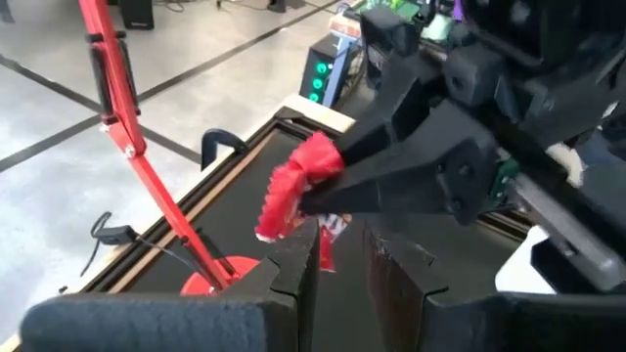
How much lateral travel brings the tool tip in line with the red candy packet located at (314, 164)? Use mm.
Something like 11 millimeters left.
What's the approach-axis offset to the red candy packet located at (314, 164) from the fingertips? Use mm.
It's 38 millimeters.
